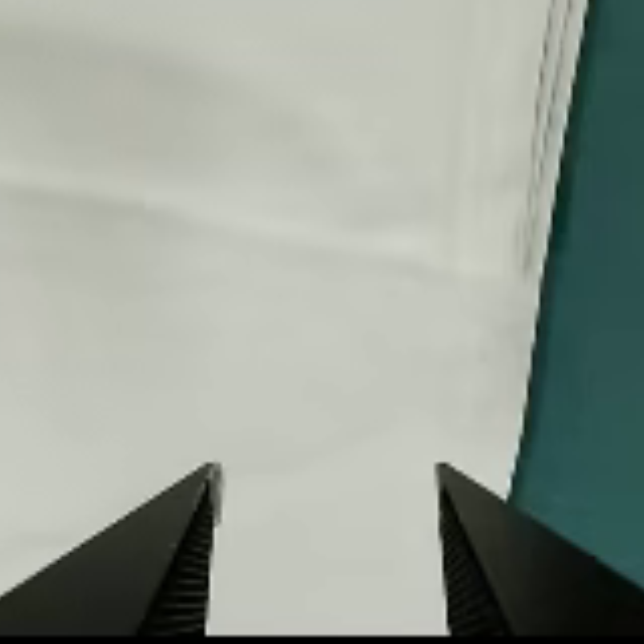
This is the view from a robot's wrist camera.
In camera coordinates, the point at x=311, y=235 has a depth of 281mm.
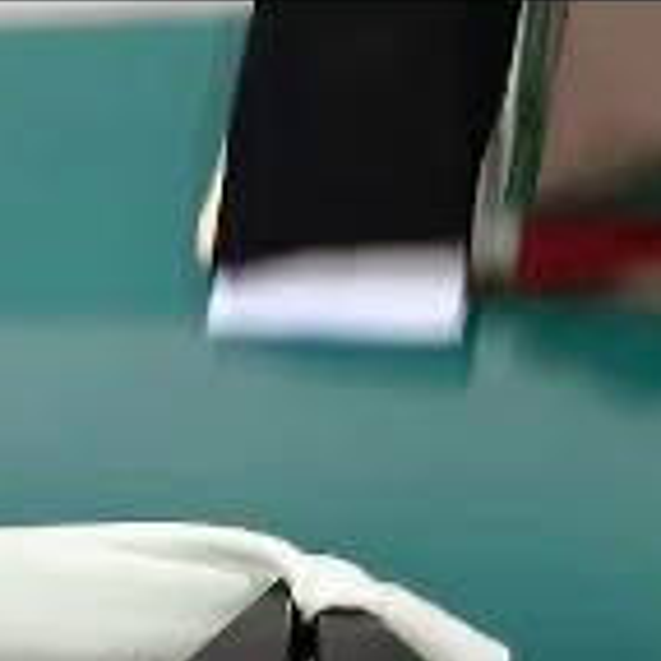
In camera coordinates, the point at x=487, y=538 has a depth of 632mm.
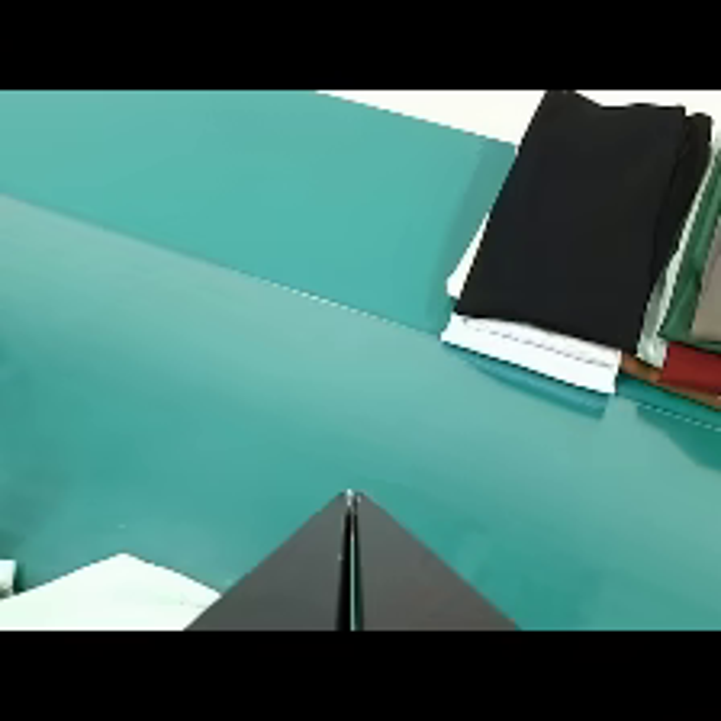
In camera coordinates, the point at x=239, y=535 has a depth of 656mm.
